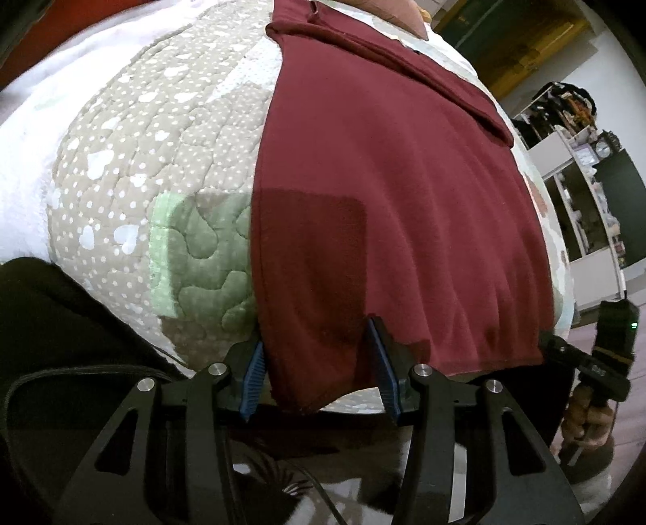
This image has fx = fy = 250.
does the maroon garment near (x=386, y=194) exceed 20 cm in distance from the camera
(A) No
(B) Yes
(A) No

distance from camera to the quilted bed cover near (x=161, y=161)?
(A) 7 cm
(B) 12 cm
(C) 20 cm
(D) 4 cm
(B) 12 cm

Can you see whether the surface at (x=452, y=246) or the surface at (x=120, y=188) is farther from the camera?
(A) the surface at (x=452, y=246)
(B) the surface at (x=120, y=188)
(A) the surface at (x=452, y=246)

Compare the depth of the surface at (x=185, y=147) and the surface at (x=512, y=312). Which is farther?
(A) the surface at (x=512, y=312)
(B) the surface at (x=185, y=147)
(A) the surface at (x=512, y=312)

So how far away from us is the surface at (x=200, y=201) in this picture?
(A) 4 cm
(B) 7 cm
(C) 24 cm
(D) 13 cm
(D) 13 cm

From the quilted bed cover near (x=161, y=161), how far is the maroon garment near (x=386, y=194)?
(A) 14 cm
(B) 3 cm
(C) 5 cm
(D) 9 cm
(A) 14 cm

